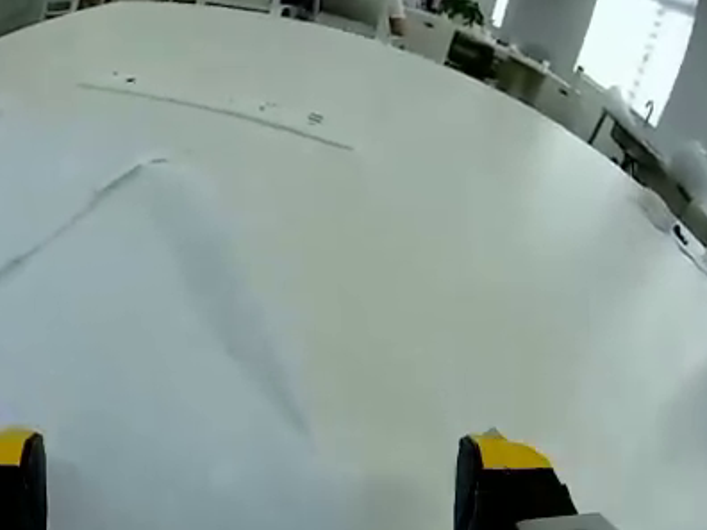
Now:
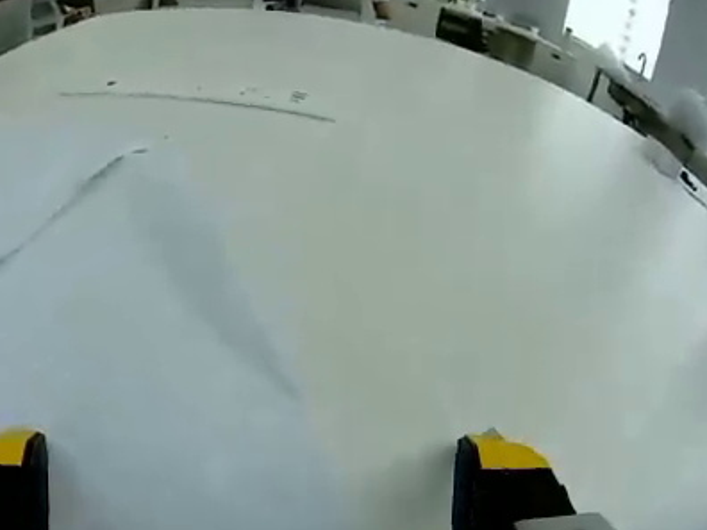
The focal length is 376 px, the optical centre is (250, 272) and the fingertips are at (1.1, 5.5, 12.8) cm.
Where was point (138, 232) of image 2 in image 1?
[153, 243]
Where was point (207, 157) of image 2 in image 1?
[226, 175]
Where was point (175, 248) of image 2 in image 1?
[193, 267]
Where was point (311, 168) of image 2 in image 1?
[326, 196]
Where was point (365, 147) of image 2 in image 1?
[378, 179]
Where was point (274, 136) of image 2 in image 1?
[290, 157]
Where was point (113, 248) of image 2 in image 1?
[131, 262]
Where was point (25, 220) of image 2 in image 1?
[42, 220]
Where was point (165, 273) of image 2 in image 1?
[182, 292]
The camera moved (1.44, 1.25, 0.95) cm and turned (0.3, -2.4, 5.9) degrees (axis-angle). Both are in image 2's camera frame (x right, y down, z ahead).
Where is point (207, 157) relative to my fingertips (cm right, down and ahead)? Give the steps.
Match in image 1: (226, 175)
Lens distortion: small
Without the rotation = (226, 175) rotated by (-0.3, 2.4, -5.9) degrees = (232, 179)
Shift in x = 232 - 207 = 25 px
Pixels from centre = 232 - 250 = -18 px
Depth = (focal length * move right - pixels from centre * move ahead) / shift = (376 * 1.44 - (-18) * 0.95) / 25 = (541.44 - (-17.1)) / 25 = 558.54 / 25 = 22.3 cm
Right of the camera ≈ -2.6 cm
Down from the camera ≈ -7.1 cm
From the fingertips = (right, down, depth) - fingertips = (-2.6, -7.1, 22.3) - (1.1, 5.5, 12.8) = (-3.7, -12.6, 9.5) cm
Between the fingers? no
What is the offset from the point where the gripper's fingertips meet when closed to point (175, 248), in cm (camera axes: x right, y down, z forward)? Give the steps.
Match in image 1: (193, 267)
Lens distortion: small
Without the rotation = (193, 267) rotated by (-0.3, 2.4, -5.9) degrees = (209, 274)
Shift in x = 209 - 175 = 34 px
Pixels from centre = 209 - 250 = -41 px
Depth = (focal length * move right - pixels from centre * move ahead) / shift = (376 * 1.44 - (-41) * 0.95) / 34 = (541.44 - (-38.95)) / 34 = 580.39 / 34 = 17.1 cm
Right of the camera = (x - centre x) * depth / focal length = (175 - 250) * 17.1 / 376 = -3.4 cm
Down from the camera = (y - centre y) * depth / focal length = (248 - 272) * 17.1 / 376 = -1.1 cm
From the fingertips = (right, down, depth) - fingertips = (-3.4, -1.1, 17.1) - (1.1, 5.5, 12.8) = (-4.5, -6.6, 4.3) cm
Between the fingers? no
